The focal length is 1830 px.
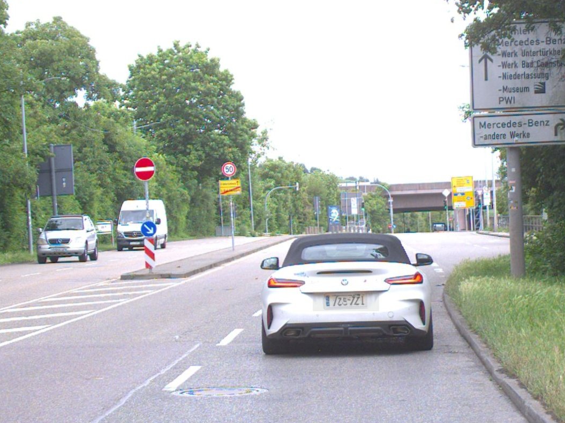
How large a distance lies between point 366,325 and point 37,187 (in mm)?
54859

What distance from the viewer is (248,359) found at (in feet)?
65.4

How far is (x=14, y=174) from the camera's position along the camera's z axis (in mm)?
67532

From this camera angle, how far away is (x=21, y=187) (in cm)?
7180

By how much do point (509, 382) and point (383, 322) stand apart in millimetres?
2554

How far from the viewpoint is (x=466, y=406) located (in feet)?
48.1

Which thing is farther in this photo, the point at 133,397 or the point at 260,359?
the point at 260,359

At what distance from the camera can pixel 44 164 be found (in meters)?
72.7

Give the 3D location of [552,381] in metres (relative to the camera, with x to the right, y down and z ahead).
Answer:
(2.04, 1.28, 13.80)

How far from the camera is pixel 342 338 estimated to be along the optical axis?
61.4ft

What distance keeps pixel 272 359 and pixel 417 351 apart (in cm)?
169

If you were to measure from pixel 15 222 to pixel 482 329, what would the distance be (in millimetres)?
52396

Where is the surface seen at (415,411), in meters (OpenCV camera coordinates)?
(1.06, 1.57, 14.49)

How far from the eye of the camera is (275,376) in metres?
17.8

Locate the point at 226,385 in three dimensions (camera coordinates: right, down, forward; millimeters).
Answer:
(-517, 1598, 16953)

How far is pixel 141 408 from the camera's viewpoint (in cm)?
1495

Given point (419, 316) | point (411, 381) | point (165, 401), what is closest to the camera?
point (165, 401)

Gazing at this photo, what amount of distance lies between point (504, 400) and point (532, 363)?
699 millimetres

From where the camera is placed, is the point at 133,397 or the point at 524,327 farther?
the point at 524,327

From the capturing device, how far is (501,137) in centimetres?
3267

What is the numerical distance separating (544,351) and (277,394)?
2.34 meters

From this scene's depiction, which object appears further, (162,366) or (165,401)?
(162,366)

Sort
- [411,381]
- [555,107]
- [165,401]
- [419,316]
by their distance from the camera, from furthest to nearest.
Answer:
[555,107] → [419,316] → [411,381] → [165,401]
